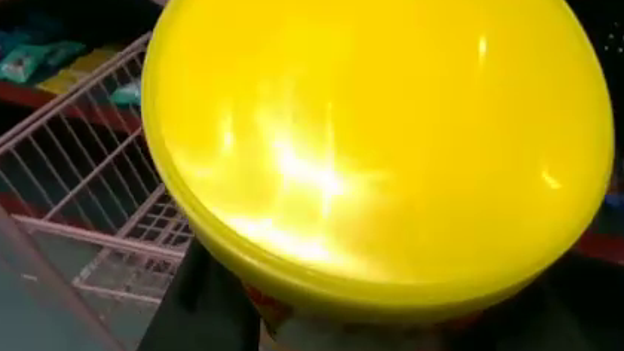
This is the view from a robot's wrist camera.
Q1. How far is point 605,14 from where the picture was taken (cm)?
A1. 84 centimeters

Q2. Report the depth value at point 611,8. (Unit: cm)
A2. 83 centimeters

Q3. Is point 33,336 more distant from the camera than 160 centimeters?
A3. no

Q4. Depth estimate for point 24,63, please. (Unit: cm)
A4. 110 centimeters

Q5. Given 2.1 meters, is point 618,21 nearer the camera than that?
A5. yes

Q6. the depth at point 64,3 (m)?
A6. 1.25 meters

